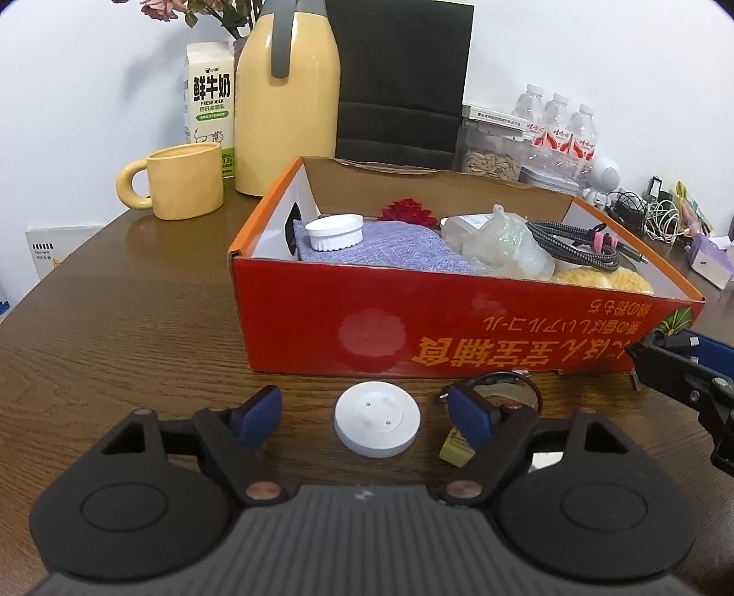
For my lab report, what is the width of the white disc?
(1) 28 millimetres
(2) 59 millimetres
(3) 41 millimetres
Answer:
3
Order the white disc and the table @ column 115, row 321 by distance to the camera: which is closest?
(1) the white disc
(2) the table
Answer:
1
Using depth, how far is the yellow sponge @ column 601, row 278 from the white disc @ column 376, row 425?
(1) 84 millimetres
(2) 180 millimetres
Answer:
2
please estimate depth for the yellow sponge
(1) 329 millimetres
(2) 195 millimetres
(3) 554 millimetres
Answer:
2
